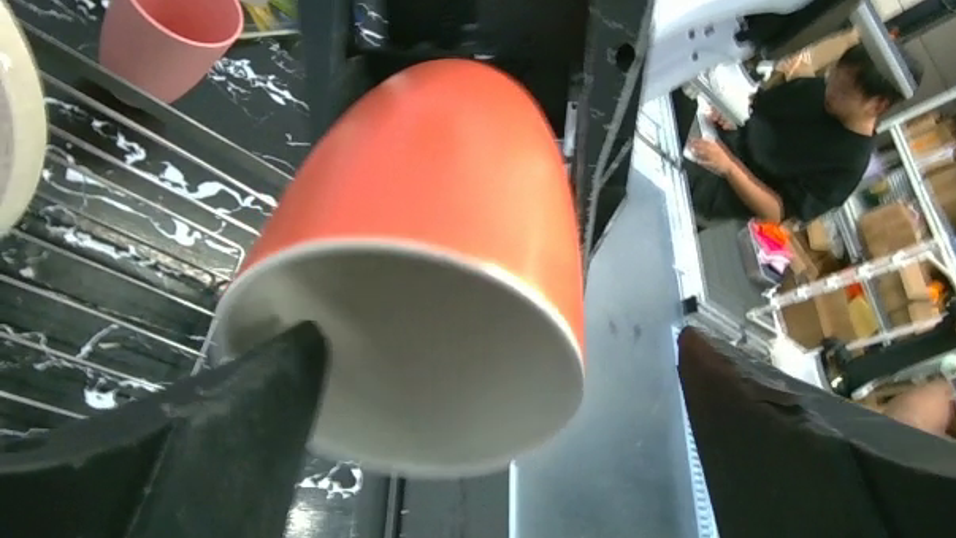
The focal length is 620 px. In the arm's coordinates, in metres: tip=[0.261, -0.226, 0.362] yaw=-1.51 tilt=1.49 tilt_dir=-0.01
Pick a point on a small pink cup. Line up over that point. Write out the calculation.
Small pink cup: pixel (175, 16)
Where the gripper would land: (501, 336)
Gap right in the image ≈ -0.090 m
Gap up in the image ≈ 0.340 m
Image right, in the arm's axes = (cos(yaw), sin(yaw)) = (cos(-1.51), sin(-1.51)) = (0.061, -0.998)
Image up, in the arm's axes = (-sin(yaw), cos(yaw)) = (0.998, 0.061)
Move = gap right * image right + gap up * image up = -0.090 * (0.061, -0.998) + 0.340 * (0.998, 0.061) = (0.334, 0.111) m
Goal = tip + move = (0.261, -0.226) + (0.334, 0.111) = (0.595, -0.115) m
Distance to move = sqrt(0.334^2 + 0.111^2) = 0.352 m
Already lined up (within 0.02 m)? 0.352 >= 0.02, so no
